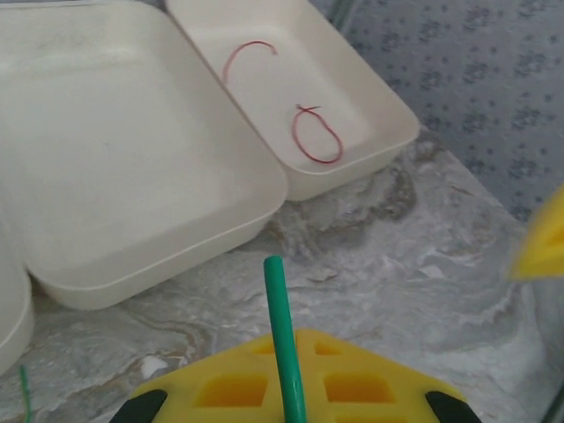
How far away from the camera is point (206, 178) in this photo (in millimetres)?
488

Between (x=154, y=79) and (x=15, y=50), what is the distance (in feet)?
0.535

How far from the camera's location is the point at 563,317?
554 mm

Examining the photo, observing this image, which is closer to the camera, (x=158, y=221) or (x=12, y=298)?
(x=12, y=298)

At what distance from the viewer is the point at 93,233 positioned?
407mm

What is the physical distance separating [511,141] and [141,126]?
600mm

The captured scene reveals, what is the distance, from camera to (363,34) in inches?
32.05

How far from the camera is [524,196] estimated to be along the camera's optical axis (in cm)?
68.7

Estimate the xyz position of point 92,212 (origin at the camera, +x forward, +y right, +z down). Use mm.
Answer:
(419, -199, 1)

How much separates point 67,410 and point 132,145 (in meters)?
0.287

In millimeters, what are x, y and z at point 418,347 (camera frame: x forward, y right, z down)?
(457, 158, 158)

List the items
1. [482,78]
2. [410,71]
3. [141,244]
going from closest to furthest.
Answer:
[141,244] < [482,78] < [410,71]

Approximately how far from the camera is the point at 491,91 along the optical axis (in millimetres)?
664

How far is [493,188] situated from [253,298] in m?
0.536

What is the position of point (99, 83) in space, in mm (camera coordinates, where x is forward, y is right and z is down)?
(519, -240, -169)

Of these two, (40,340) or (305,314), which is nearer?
(40,340)

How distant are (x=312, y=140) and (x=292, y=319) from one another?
0.272m

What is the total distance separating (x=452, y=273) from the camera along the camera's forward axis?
21.07 inches

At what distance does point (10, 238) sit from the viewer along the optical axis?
307 millimetres

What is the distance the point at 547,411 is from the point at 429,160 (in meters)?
0.381

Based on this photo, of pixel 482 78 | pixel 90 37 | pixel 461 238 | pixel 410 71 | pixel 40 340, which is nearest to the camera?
pixel 40 340

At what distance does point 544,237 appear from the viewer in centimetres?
11.5
